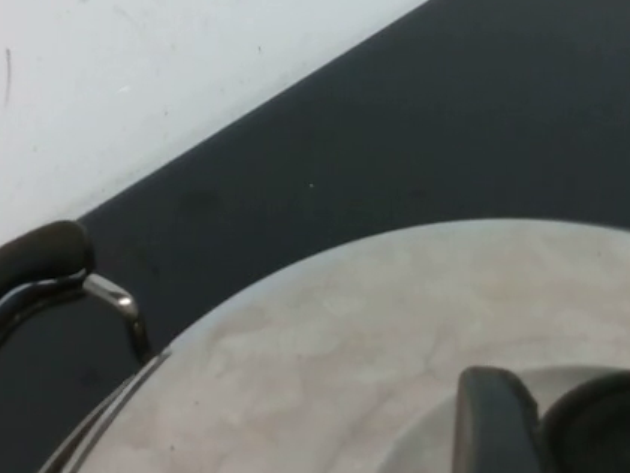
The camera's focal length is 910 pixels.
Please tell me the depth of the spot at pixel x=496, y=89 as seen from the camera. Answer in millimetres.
509 millimetres
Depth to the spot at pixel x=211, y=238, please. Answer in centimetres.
43.3 centimetres
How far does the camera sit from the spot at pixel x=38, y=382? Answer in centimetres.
38.4 centimetres
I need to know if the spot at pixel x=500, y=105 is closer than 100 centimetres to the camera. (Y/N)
Y
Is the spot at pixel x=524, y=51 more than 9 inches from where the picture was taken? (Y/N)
Y
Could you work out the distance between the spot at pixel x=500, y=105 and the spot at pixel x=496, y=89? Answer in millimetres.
16 millimetres
